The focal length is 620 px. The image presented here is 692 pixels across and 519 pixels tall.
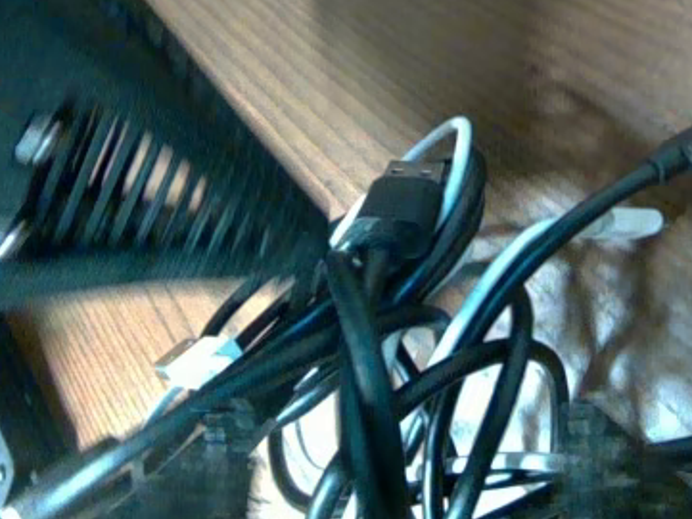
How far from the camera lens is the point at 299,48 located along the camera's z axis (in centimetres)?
22.4

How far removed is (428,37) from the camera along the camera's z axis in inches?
7.26

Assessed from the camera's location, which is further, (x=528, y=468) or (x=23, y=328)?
(x=23, y=328)

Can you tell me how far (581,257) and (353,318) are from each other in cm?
7.2

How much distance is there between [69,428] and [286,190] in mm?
281

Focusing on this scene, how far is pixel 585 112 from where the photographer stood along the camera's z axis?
0.151 m

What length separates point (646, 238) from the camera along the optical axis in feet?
0.462

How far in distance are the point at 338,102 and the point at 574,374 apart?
0.117 meters

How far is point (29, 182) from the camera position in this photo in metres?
0.109

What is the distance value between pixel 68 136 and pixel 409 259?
0.222ft

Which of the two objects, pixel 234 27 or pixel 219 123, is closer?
pixel 219 123

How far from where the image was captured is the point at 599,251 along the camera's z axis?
149 millimetres

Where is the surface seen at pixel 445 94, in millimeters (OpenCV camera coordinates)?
(30, -49, 180)

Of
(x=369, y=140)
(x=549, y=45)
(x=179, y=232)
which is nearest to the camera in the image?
(x=179, y=232)

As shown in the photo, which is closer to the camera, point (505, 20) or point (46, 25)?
point (46, 25)

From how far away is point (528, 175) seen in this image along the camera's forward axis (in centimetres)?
16.2

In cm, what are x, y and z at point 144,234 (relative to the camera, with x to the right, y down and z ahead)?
(-3.8, -0.5, 12.2)

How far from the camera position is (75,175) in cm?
11.1

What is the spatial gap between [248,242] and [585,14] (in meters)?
0.101

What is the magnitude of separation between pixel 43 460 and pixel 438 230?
301mm

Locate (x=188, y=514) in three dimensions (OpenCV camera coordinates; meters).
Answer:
(-0.018, 0.030, 0.076)

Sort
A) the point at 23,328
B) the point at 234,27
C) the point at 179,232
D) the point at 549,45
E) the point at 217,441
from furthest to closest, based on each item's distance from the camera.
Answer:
the point at 23,328 → the point at 234,27 → the point at 549,45 → the point at 179,232 → the point at 217,441

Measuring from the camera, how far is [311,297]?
0.138m
